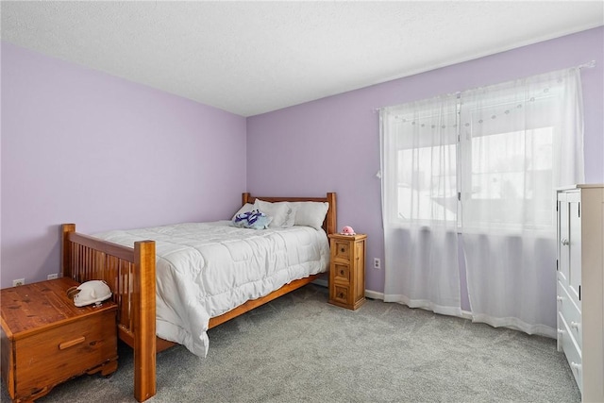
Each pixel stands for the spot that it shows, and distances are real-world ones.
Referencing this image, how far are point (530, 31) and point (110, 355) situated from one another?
366 cm

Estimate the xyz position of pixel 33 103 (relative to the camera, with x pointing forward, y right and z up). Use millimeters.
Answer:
(2436, -2266, 828)

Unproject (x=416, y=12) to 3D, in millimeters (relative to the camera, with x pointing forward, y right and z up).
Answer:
(1939, 771, 1269)

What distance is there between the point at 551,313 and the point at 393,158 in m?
1.82

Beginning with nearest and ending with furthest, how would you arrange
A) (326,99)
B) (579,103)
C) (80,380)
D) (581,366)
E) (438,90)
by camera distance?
(581,366), (80,380), (579,103), (438,90), (326,99)

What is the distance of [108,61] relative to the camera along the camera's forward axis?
262 cm

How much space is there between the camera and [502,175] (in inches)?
94.2

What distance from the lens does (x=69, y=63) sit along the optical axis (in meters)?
2.63

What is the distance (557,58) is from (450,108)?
0.78 metres

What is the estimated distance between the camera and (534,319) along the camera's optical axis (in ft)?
7.50

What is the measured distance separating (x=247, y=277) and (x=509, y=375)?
183cm

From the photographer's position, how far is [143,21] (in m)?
2.01

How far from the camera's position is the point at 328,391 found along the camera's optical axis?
1.64m

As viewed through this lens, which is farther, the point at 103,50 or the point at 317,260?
the point at 317,260

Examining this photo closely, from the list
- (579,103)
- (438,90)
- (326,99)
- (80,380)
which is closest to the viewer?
(80,380)

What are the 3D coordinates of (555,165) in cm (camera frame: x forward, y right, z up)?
(219, 192, 27)

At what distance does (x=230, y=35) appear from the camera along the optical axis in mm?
2197

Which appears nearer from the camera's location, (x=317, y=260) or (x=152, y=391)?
(x=152, y=391)

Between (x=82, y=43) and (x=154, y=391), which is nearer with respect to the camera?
(x=154, y=391)

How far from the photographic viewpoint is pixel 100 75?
284cm

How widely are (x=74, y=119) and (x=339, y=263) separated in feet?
9.44

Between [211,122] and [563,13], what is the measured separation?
3.60 metres

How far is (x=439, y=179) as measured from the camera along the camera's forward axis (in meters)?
2.70
